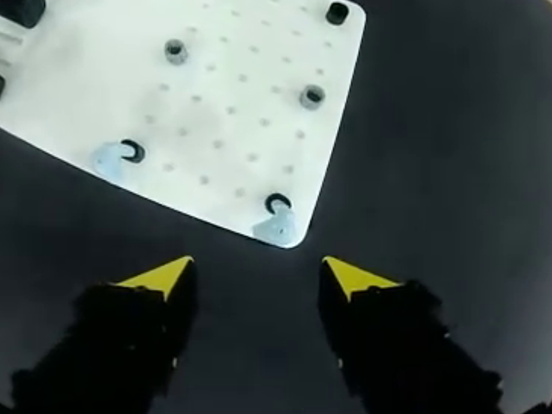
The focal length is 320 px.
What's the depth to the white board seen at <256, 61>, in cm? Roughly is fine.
17 cm
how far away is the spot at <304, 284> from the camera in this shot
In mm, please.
175 mm
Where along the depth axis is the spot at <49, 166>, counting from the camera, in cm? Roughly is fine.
16 cm
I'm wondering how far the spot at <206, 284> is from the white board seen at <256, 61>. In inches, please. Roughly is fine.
5 in
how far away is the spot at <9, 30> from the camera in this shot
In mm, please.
144 mm
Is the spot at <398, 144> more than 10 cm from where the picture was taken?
yes
